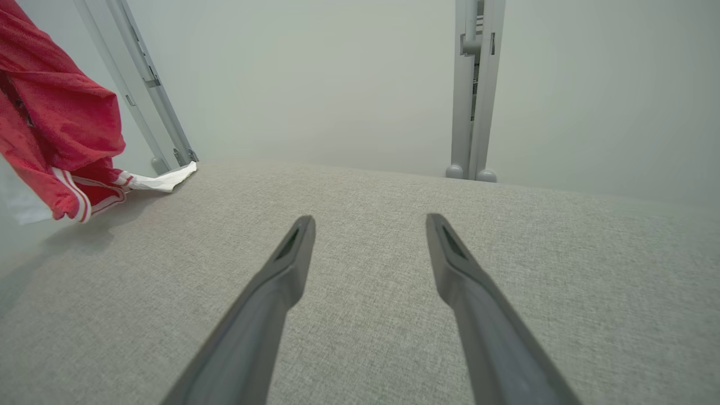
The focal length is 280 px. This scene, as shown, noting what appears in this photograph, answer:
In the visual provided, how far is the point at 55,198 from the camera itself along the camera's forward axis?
0.876 feet

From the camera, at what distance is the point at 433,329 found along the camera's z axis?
165 millimetres

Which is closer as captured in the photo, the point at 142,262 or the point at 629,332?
the point at 629,332

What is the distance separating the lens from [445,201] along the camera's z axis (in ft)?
0.941

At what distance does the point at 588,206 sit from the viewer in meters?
0.253

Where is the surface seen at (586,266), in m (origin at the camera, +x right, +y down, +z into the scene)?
(0.158, 0.045, 0.189)

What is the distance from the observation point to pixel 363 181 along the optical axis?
0.349m

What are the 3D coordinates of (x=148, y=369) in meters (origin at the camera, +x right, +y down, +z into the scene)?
(-0.134, 0.107, 0.171)

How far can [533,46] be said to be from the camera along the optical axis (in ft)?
1.475

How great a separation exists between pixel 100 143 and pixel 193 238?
0.601 feet

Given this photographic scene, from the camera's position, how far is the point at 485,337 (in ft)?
0.210

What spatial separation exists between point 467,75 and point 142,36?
3.314ft

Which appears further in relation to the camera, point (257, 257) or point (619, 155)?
point (619, 155)

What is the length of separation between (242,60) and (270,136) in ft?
0.713

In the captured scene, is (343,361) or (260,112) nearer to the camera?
(343,361)

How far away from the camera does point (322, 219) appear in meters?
0.280

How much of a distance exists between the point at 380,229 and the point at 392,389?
0.439ft
